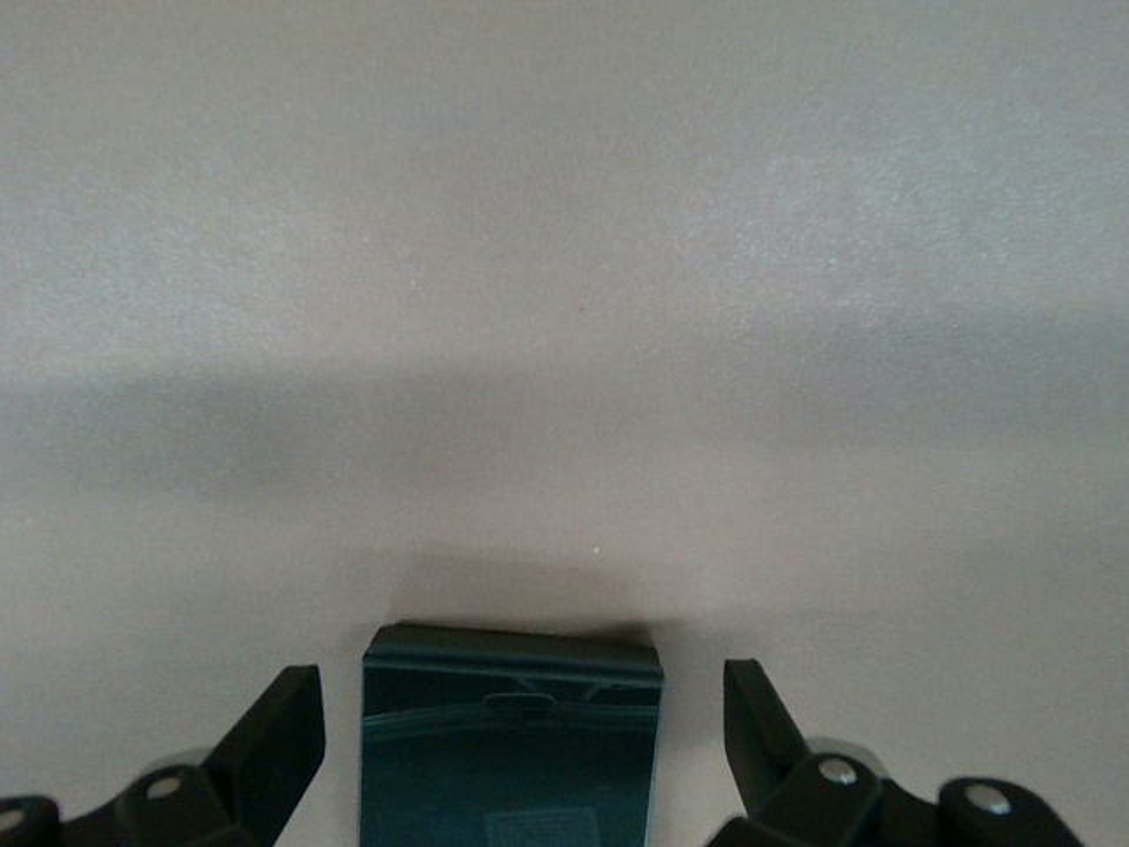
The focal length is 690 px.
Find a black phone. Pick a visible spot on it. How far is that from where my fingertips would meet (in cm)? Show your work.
Where the fingertips would meet: pixel (523, 675), depth ≈ 16.4 cm
Black phone: pixel (512, 761), depth ≈ 16.0 cm
Ahead = object depth − fingertip depth = 16.0 − 16.4 = -0.4 cm
Right of the fingertips ≈ -0.2 cm
Down from the fingertips ≈ 1.9 cm
Distance = √(ahead² + right² + down²) = √((-0.4)² + (-0.2)² + 1.9²) = 2.0 cm
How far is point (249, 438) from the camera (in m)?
0.166
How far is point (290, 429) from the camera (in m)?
0.166
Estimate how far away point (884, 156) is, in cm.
15.5
